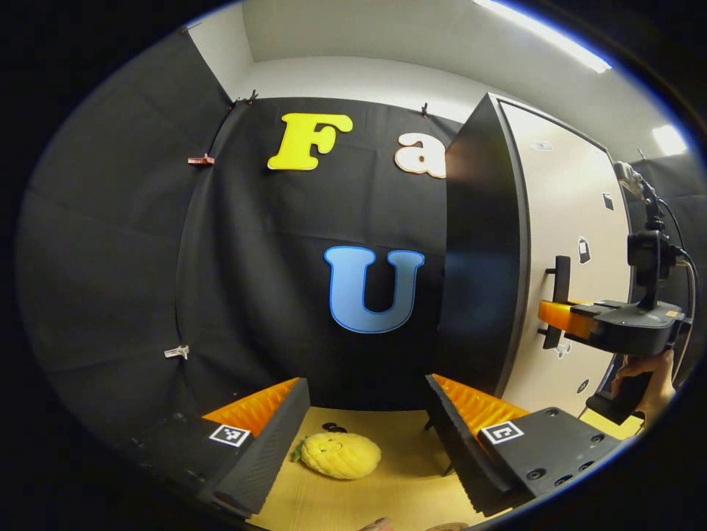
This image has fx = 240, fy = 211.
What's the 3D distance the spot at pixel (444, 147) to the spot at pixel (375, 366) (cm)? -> My estimate is 100.6 centimeters.
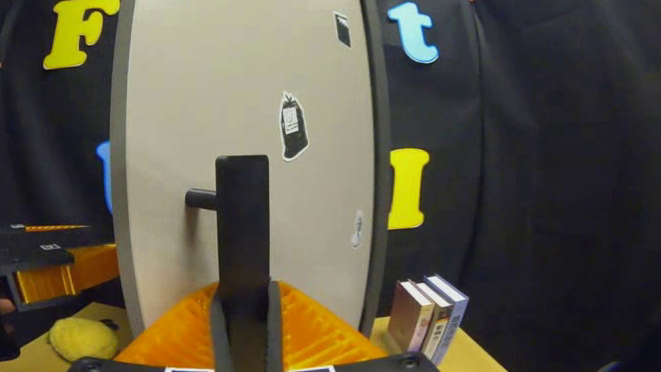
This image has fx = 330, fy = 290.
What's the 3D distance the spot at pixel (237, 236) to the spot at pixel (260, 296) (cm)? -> My estimate is 3.3 centimeters.
